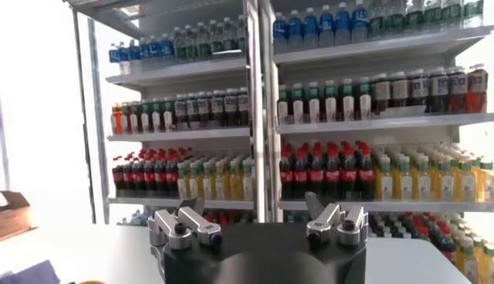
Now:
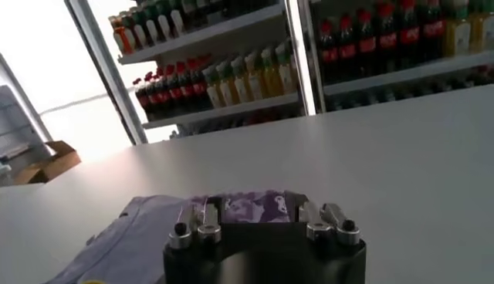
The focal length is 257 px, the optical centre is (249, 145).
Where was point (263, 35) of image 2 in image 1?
[239, 144]
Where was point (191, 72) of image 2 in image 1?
[168, 162]
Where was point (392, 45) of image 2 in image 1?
[335, 180]
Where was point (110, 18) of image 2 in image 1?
[113, 104]
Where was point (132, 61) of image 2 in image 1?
[120, 140]
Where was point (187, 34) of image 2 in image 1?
[172, 131]
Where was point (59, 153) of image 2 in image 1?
[10, 205]
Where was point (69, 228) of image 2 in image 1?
out of view
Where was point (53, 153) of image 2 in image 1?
[5, 203]
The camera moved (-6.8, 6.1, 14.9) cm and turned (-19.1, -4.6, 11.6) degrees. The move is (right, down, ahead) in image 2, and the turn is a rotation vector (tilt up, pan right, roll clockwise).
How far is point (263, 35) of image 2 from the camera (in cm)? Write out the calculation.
In image 1: (239, 144)
Lens distortion: small
Corrected for the turn = (239, 144) rotated by (19.1, 4.6, -11.6) degrees = (251, 56)
Disparity in y = 56 - 35 = 21 px
Pixels from centre = 56 - 145 = -89 px
Depth = (focal length * move down - pixels from centre * move ahead) / disparity = (257 * 6.1 - (-89) * 14.9) / 21 = (1567.7 - (-1326.1)) / 21 = 2893.8 / 21 = 137.8 cm
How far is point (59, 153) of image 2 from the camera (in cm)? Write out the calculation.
In image 1: (10, 205)
Lens distortion: small
Corrected for the turn = (10, 205) rotated by (19.1, 4.6, -11.6) degrees = (62, 157)
Disparity in y = 157 - 153 = 4 px, too small to triangulate
Estimated depth ≈ 271.7 cm
